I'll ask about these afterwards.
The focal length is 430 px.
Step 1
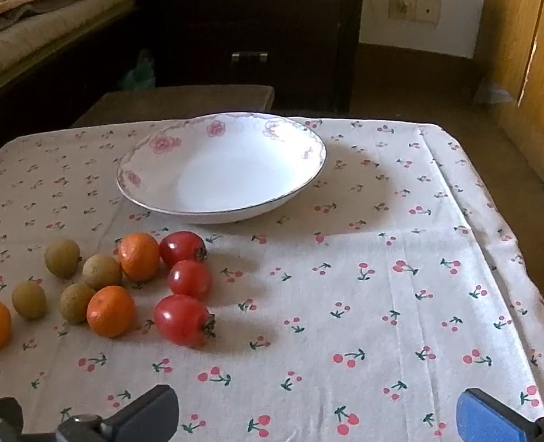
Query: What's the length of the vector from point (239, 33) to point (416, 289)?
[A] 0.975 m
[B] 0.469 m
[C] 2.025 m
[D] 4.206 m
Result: A
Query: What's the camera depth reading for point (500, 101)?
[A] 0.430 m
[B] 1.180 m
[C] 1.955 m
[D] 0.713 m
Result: B
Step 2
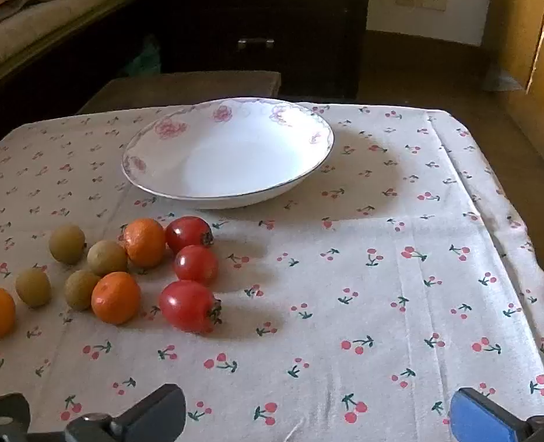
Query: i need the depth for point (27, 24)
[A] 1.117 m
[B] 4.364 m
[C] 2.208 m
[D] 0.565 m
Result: D
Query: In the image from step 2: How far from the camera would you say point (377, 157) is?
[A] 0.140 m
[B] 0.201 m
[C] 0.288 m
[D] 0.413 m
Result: D
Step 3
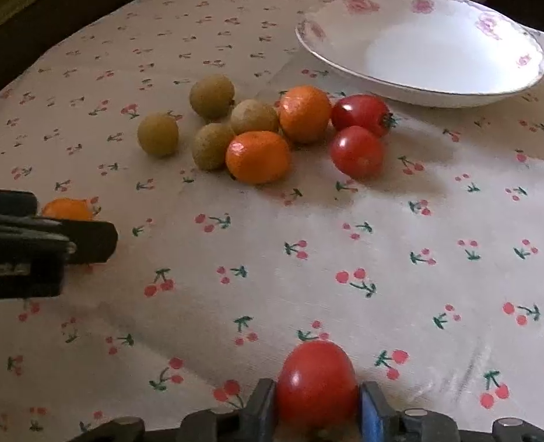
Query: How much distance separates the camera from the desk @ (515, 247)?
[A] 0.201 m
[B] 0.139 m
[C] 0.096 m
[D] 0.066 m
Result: A
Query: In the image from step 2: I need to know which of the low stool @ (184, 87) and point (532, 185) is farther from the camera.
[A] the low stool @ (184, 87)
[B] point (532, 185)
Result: B
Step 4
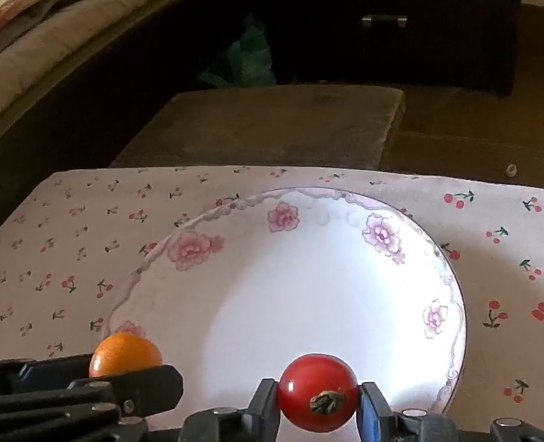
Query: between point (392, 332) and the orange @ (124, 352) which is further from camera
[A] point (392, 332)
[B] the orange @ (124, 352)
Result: A
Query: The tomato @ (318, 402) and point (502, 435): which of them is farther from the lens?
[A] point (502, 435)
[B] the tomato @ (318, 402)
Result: B
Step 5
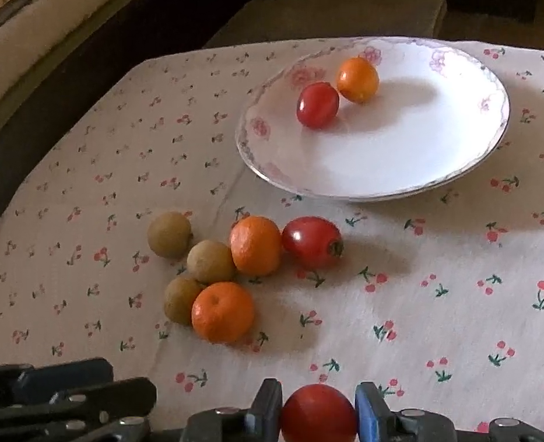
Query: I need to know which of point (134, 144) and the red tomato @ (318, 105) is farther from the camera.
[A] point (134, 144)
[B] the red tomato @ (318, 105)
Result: A
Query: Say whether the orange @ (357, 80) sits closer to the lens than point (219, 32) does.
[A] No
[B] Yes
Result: B
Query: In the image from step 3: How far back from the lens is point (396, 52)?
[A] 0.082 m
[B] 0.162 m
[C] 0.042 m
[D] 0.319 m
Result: D
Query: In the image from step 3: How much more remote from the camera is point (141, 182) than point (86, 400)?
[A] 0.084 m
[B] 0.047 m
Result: A
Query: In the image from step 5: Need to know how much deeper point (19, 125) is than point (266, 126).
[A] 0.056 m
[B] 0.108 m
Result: B
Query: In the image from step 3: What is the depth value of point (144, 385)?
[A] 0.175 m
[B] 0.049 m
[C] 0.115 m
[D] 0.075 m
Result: A
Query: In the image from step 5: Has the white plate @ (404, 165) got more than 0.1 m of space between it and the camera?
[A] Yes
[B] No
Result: A
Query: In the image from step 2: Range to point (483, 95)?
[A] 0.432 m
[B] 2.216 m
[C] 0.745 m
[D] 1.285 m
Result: D
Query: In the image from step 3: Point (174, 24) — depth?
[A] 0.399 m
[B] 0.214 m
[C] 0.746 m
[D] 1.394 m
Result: A
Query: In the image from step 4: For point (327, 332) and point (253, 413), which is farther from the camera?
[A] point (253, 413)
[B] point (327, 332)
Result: B
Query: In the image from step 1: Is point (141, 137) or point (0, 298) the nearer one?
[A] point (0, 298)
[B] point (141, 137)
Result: A
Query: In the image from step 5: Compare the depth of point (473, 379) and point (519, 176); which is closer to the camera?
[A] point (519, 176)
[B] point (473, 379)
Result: B
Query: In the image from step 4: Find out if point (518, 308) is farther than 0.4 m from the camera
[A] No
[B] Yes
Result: A
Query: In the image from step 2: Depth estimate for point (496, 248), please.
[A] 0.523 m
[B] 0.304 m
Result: B
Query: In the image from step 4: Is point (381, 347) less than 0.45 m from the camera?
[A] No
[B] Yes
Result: B
